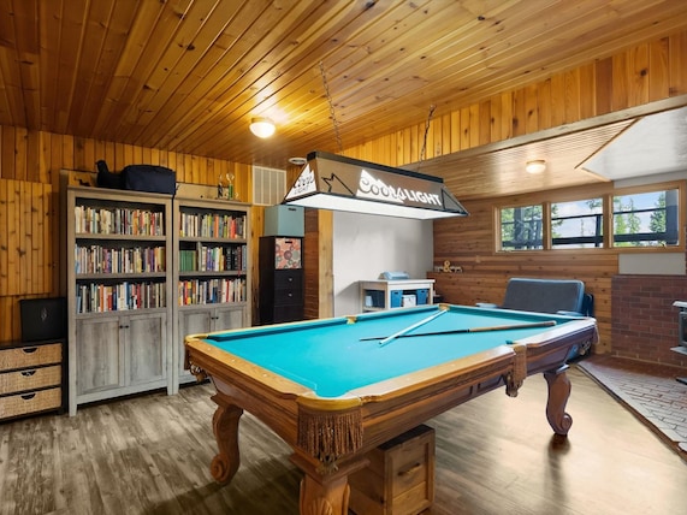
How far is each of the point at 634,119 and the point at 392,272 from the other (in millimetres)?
3792

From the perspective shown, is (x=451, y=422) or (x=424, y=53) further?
(x=451, y=422)

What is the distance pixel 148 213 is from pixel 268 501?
2.87 meters

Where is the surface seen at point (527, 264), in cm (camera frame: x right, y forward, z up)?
(283, 587, -10)

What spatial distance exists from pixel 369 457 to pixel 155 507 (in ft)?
3.82

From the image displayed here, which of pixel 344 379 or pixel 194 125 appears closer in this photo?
pixel 344 379

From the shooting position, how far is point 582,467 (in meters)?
2.32

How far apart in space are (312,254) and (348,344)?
3.02 metres

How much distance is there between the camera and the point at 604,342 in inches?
201

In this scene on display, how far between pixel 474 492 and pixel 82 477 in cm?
229

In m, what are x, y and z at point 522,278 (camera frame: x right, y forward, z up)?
(2.64, 5.63, -0.31)

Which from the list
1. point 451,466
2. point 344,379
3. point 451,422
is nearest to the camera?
point 344,379

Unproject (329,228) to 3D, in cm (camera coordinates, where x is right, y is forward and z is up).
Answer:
(-20, 509, 39)

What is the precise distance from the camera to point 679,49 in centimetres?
207

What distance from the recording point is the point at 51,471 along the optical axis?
7.66 ft

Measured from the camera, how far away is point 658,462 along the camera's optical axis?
237 centimetres

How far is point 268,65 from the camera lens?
237 centimetres

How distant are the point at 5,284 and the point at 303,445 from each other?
3.53 meters

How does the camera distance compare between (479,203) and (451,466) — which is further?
(479,203)

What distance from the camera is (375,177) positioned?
229 cm

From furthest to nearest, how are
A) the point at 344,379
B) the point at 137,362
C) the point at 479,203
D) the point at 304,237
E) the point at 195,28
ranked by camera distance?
the point at 479,203 > the point at 304,237 > the point at 137,362 > the point at 195,28 > the point at 344,379

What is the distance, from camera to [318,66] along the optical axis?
2.39m

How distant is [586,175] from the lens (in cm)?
475
